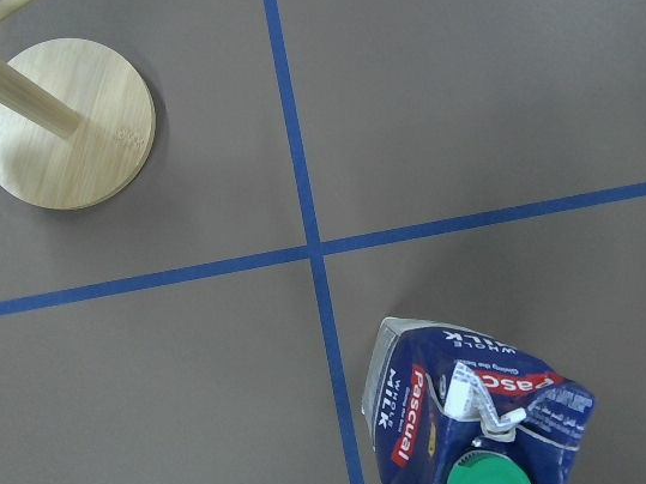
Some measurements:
Find the distance between point column 349, row 477 and the camera. No need to be exact.
40 centimetres or so.
What depth does the camera see the wooden stand at? No need to be exact.
About 40 centimetres.
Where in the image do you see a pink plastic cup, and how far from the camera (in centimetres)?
This photo doesn't show any pink plastic cup.
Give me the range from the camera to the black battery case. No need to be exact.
I can't answer that: there isn't a black battery case in the photo.
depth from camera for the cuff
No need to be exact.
I can't tell, because I don't see any cuff.
